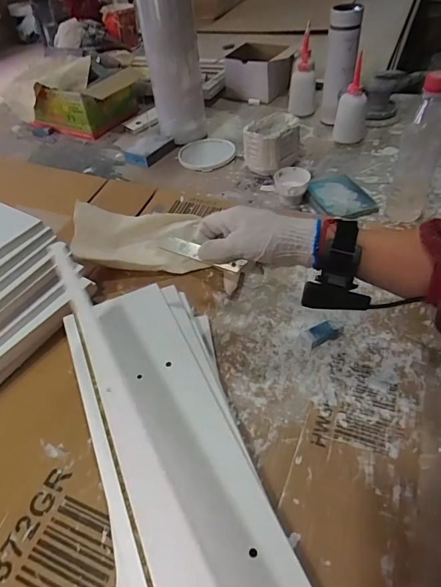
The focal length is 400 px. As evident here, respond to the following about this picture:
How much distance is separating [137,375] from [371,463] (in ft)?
0.84

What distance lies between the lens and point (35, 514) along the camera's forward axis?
1.310 feet

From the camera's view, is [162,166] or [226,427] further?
[162,166]

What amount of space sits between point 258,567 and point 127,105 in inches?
40.00

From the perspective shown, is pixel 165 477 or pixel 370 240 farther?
pixel 370 240

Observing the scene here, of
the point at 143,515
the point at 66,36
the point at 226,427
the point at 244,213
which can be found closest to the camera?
the point at 143,515

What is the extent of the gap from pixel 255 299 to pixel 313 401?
174mm

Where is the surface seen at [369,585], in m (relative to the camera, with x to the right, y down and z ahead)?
(0.128, 0.251, 0.341)

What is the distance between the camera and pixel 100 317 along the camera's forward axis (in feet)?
1.54

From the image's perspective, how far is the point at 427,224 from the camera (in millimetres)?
380

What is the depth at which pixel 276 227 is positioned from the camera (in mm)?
411

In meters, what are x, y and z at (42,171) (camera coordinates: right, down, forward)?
(-0.369, -0.253, 0.827)

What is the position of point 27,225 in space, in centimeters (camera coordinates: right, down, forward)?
(-24.6, -8.6, 50.7)

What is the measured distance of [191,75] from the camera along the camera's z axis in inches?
34.32

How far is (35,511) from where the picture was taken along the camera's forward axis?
40.2cm

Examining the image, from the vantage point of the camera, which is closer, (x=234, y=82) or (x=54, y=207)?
(x=54, y=207)

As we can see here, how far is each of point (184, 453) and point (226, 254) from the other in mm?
203

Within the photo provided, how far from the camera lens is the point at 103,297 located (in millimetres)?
609

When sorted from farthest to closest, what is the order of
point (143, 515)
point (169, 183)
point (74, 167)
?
1. point (74, 167)
2. point (169, 183)
3. point (143, 515)

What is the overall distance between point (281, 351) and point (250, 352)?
0.132 feet

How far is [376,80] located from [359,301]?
2.205 feet

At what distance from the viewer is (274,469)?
1.345 ft

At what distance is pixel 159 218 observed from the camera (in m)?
0.65
